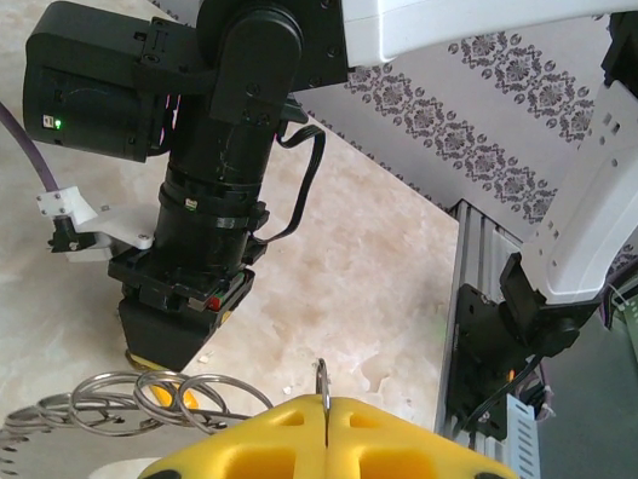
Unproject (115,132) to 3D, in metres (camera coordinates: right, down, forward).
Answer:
(-0.102, -0.054, 0.241)

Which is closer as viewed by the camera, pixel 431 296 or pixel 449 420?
pixel 449 420

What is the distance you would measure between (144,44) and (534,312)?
15.23 inches

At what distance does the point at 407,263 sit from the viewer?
58.9cm

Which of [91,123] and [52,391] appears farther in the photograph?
[52,391]

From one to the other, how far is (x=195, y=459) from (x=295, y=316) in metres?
0.378

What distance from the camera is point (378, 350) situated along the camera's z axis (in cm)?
46.9

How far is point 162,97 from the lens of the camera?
23.6 cm

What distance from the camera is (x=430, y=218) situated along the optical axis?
2.263 ft

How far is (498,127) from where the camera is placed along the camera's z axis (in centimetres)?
70.5

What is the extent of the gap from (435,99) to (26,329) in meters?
0.603

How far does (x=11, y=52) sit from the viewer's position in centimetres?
47.7

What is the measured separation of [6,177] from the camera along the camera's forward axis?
1.259 feet

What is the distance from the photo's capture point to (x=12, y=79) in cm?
45.5

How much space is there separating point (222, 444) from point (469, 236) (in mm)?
690

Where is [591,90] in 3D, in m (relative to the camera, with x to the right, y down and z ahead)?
(0.369, -0.203, 0.640)

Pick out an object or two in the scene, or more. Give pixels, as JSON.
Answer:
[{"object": "flat grey jagged-rimmed disc", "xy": [29, 468]}, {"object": "metal ring", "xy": [325, 380]}]

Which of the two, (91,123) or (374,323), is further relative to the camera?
(374,323)
